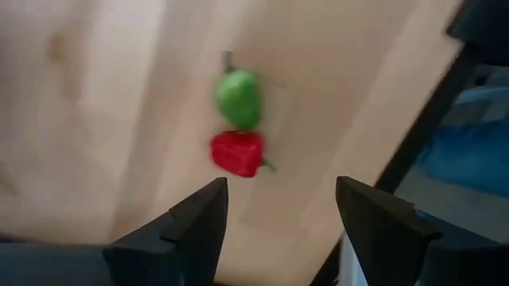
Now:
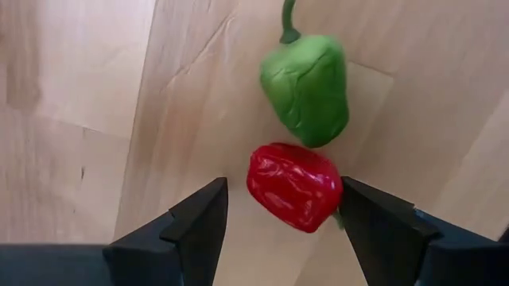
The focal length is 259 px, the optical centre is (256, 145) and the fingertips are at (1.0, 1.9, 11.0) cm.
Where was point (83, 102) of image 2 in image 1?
[108, 98]
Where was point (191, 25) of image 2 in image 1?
[172, 62]
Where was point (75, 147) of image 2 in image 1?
[101, 124]
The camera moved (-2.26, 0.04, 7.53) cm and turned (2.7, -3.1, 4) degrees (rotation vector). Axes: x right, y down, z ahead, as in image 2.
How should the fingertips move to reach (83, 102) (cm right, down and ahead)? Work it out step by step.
Match in image 1: (108, 98)
Lens distortion: small
Without the rotation = (108, 98) rotated by (-2.7, 3.1, -4) degrees = (125, 121)
Parallax in x = 125 − 83 = 42 px
Pixels from centre = 125 − 256 = -131 px
Depth = (focal length × move right − pixels from centre × move ahead) ÷ parallax = (259 × (-2.26) − (-131) × 7.53) ÷ 42 = (-585.34 − (-986.43)) ÷ 42 = 401.09 ÷ 42 = 9.5 cm
Right of the camera = (x − centre x) × depth ÷ focal length = (83 − 256) × 9.5 ÷ 259 = -6.3 cm
Down from the camera = (y − centre y) × depth ÷ focal length = (102 − 145) × 9.5 ÷ 259 = -1.6 cm
From the fingertips = (right, down, depth) − fingertips = (-6.3, -1.6, 9.5) − (1.0, 1.9, 11.0) = (-7.3, -3.5, -1.5) cm
Would closing now pinch that exact spot? no
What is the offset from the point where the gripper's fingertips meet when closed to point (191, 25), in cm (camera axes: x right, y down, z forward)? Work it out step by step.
Match in image 1: (172, 62)
Lens distortion: small
Without the rotation = (172, 62) rotated by (-2.7, 3.1, -4) degrees = (183, 82)
Parallax in y = 82 − 25 = 57 px
Pixels from centre = 82 − 145 = -63 px
Depth = (focal length × move down − pixels from centre × move ahead) ÷ parallax = (259 × 0.04 − (-63) × 7.53) ÷ 57 = (10.36 − (-474.39)) ÷ 57 = 484.75 ÷ 57 = 8.5 cm
Right of the camera = (x − centre x) × depth ÷ focal length = (191 − 256) × 8.5 ÷ 259 = -2.1 cm
Down from the camera = (y − centre y) × depth ÷ focal length = (25 − 145) × 8.5 ÷ 259 = -3.9 cm
From the fingertips = (right, down, depth) − fingertips = (-2.1, -3.9, 8.5) − (1.0, 1.9, 11.0) = (-3.1, -5.8, -2.5) cm
Would closing now pinch that exact spot? no
